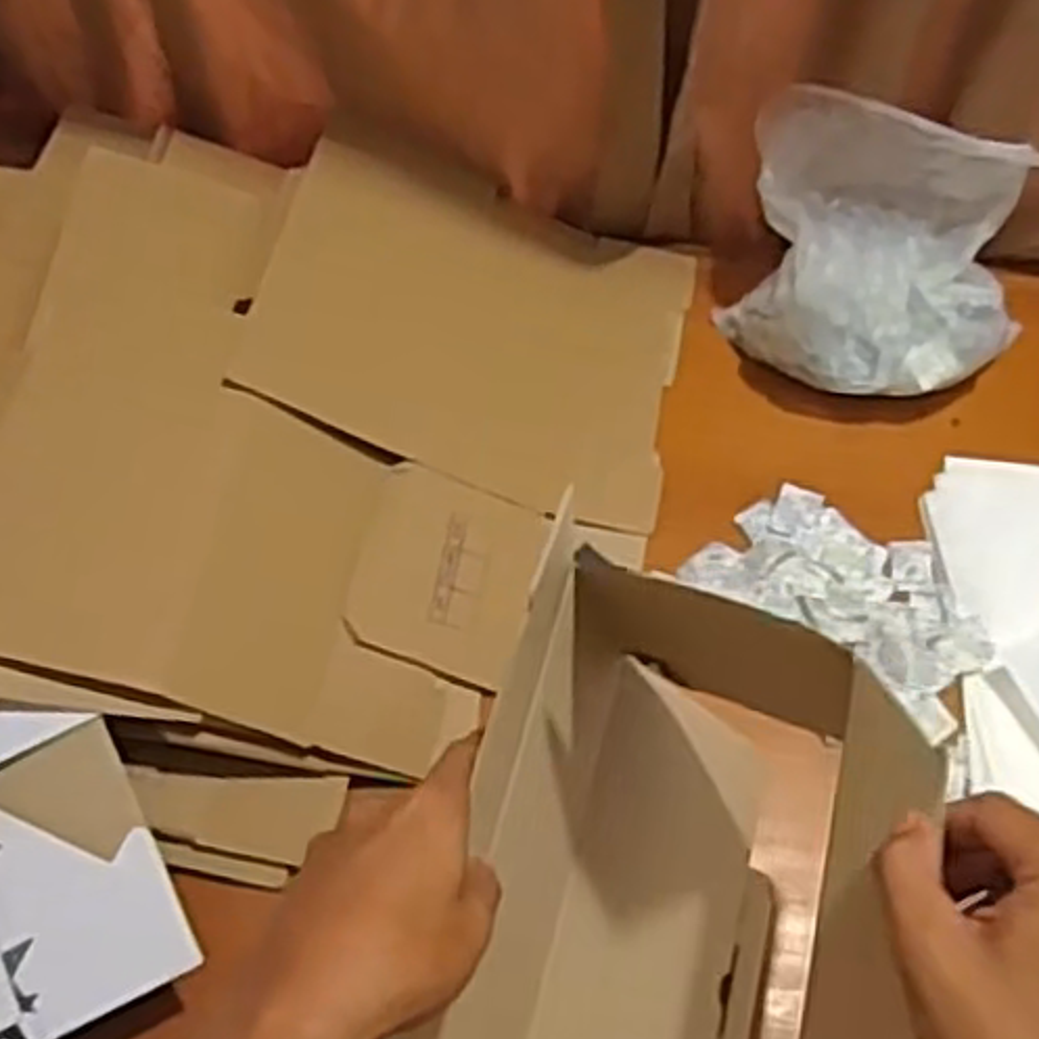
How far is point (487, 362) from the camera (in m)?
0.92
